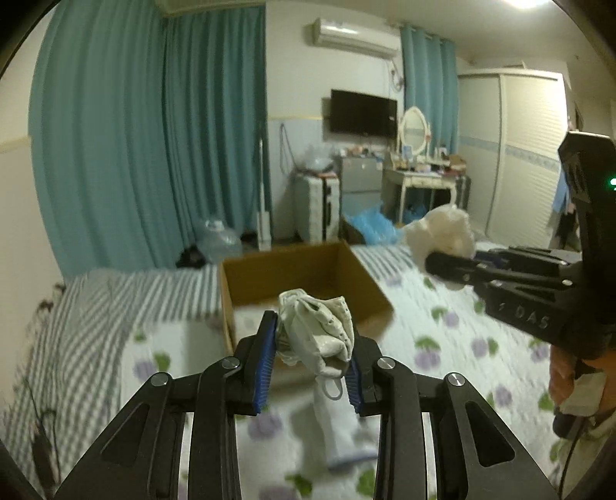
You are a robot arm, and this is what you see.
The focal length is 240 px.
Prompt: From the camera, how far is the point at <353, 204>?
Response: 6 ft

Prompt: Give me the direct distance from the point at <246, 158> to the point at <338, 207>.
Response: 3 ft

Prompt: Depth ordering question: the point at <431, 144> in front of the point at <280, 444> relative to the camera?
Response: no

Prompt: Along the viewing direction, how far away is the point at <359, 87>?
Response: 6 ft

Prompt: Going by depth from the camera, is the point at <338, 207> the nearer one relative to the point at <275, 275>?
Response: no

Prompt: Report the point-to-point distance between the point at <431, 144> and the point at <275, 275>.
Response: 9 ft

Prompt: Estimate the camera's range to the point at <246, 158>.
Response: 6 ft

